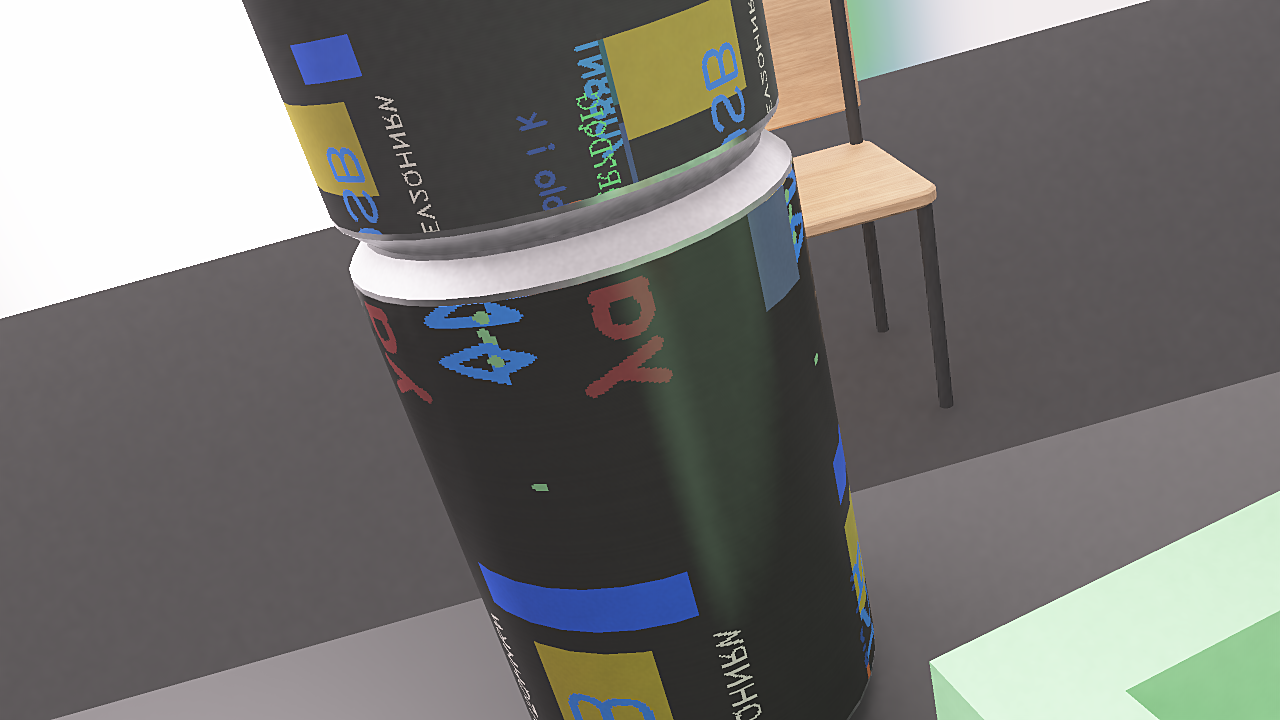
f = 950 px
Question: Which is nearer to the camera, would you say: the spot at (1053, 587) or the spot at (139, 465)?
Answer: The spot at (1053, 587) is nearer the lens.

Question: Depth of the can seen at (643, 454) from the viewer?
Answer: About 14 cm.

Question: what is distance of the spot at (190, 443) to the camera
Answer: I'd estimate 263 cm.

